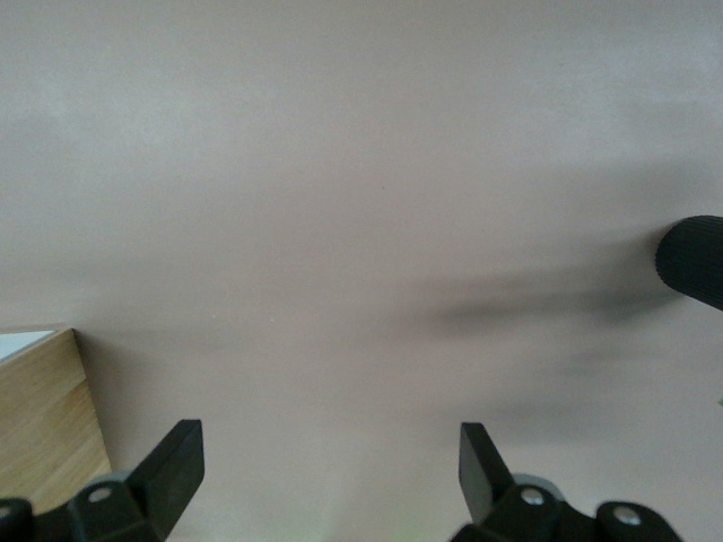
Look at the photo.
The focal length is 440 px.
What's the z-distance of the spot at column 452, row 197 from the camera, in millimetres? roughly 522 millimetres
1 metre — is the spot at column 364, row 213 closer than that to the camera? yes
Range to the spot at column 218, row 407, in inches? roughly 23.9 inches
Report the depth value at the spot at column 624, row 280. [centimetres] roughly 54.2 centimetres
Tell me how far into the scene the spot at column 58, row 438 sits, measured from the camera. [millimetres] roughly 546 millimetres
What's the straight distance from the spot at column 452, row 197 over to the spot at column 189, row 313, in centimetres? roughly 36.7 centimetres
